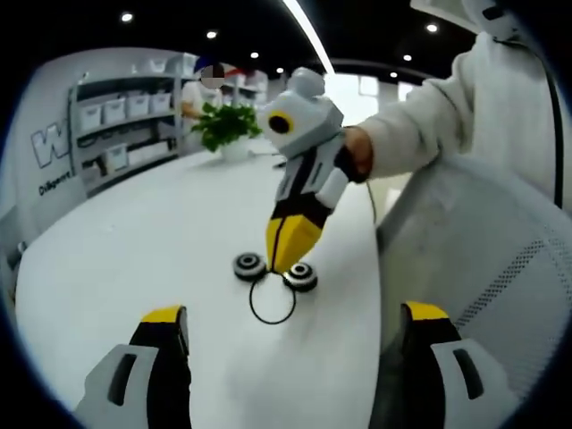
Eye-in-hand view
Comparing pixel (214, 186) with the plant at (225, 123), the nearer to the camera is pixel (214, 186).
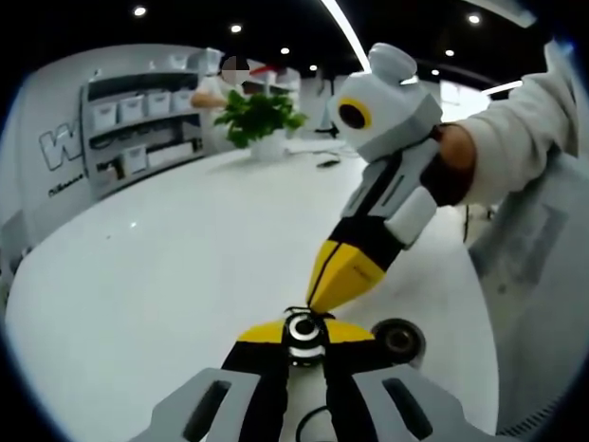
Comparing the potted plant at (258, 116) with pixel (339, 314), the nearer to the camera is pixel (339, 314).
